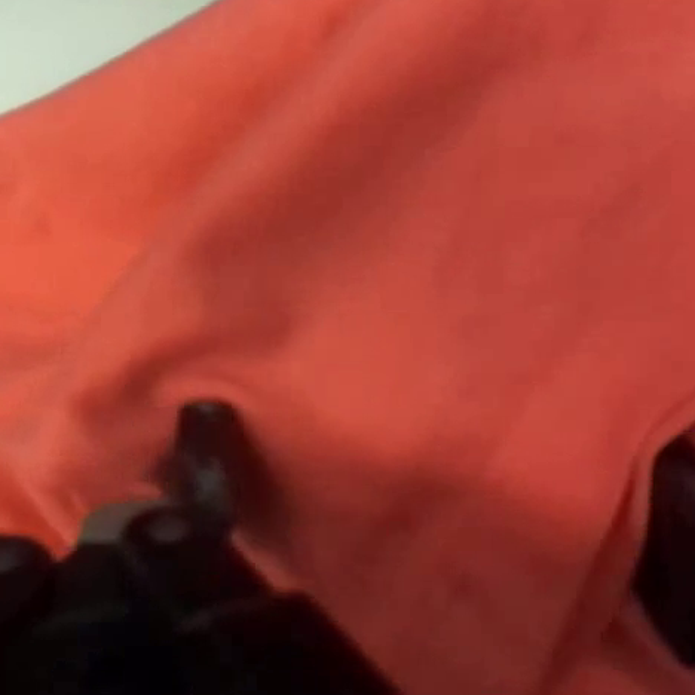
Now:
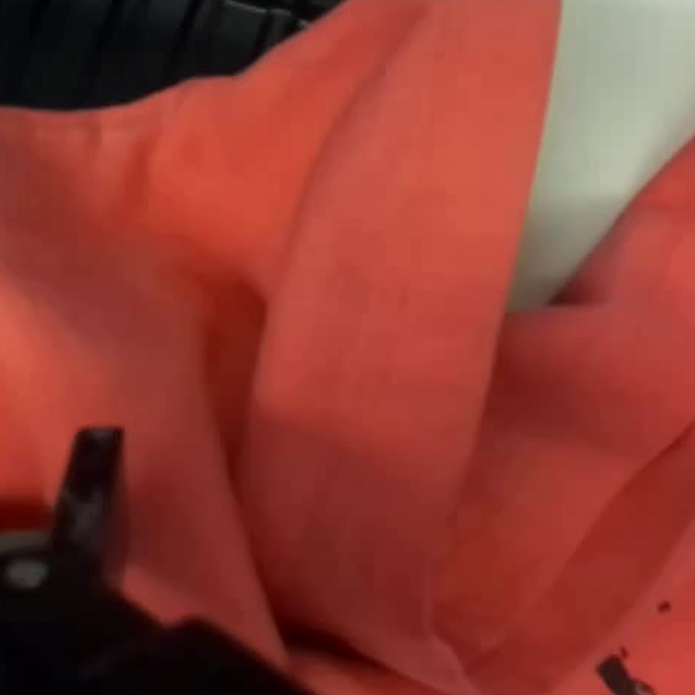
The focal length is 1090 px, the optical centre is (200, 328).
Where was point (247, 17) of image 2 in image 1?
out of view
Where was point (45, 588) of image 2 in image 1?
on the gripper
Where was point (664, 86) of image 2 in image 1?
out of view
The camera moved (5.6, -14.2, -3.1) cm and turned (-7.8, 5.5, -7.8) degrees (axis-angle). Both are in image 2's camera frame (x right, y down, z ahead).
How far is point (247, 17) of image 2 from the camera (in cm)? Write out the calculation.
Same point in image 1: out of view, so can't triangulate
Depth by eye ≈ 24.3 cm
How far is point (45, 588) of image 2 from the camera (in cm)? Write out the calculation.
Same point in image 1: it moves with the camera, so can't triangulate
Depth by eye ≈ 11.3 cm
